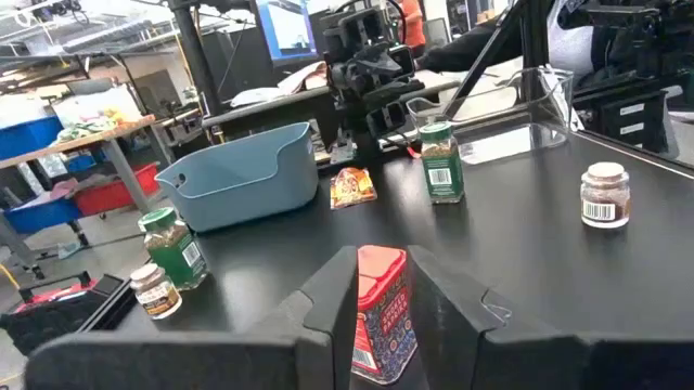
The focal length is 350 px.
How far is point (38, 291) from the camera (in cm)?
177.9
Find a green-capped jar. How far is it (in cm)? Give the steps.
Pixel: (169, 244)
Edge pixels: (153, 212), (193, 288)
Apparent span = √((193 − 153)² + (288 − 212)²) = 86 px
True span ≈ 11.4 cm
Distance from the camera = focal length × true span / apparent span = 350 × 11.4 / 86 = 46.4 cm
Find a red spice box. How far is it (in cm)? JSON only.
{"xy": [384, 341], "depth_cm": 24.4}
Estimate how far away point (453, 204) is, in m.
0.48
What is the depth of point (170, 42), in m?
5.04
